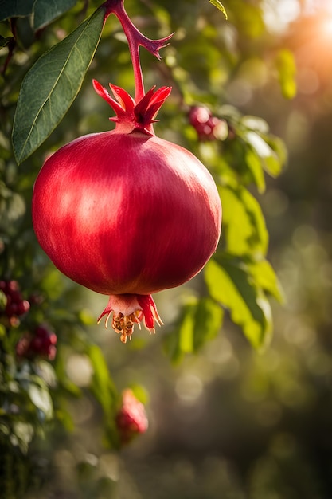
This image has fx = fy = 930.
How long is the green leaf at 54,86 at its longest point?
7.0 centimeters.

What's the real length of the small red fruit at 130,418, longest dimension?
3.8 centimeters.

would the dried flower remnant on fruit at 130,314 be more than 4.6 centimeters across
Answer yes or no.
No.

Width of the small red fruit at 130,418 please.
2.3 centimeters.

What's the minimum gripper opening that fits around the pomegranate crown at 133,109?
2.7 centimeters.

